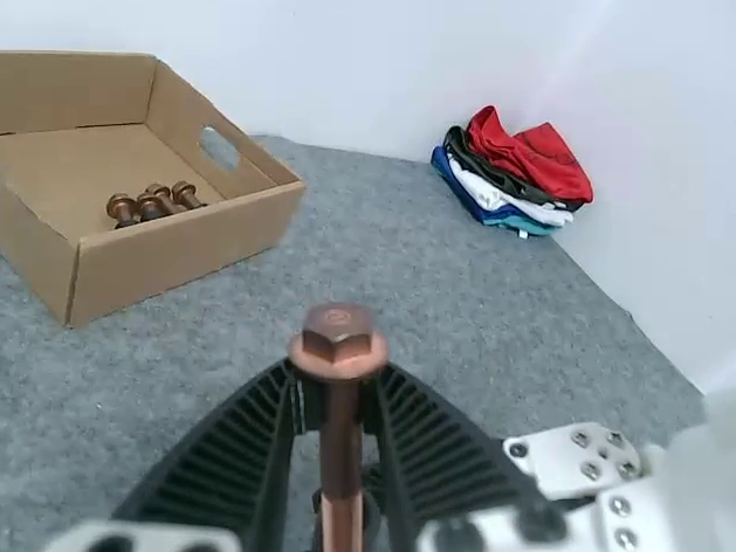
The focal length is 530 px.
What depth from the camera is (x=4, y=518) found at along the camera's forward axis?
0.229 metres

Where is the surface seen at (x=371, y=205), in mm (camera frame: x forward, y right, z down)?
(592, 4, -80)

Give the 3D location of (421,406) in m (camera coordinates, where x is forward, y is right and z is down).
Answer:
(0.107, 0.011, 0.026)

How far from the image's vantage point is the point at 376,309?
1.495ft

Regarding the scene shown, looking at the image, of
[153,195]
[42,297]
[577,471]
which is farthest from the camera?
[153,195]

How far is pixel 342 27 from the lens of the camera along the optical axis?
54.5cm

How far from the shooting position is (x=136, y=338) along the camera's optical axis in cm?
32.7

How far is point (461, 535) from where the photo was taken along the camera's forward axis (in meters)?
0.073

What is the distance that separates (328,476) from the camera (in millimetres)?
132

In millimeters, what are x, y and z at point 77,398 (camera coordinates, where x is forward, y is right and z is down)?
(283, -155, 65)

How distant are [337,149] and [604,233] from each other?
37.6 cm

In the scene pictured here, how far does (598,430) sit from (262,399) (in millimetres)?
105

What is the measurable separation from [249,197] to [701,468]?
30.8 centimetres

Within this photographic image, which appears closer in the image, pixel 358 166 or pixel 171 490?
pixel 171 490

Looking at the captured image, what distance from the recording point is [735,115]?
590 millimetres

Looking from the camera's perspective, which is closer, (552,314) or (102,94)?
(102,94)

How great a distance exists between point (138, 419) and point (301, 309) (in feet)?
0.501

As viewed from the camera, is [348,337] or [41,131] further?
[41,131]

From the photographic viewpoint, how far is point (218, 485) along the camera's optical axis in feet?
0.287

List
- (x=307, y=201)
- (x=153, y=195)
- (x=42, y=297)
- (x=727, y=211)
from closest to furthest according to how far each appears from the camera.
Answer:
(x=42, y=297) → (x=153, y=195) → (x=307, y=201) → (x=727, y=211)

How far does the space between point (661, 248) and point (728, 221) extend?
7.8cm

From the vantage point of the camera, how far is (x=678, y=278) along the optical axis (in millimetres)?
647

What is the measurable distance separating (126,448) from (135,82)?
331 mm
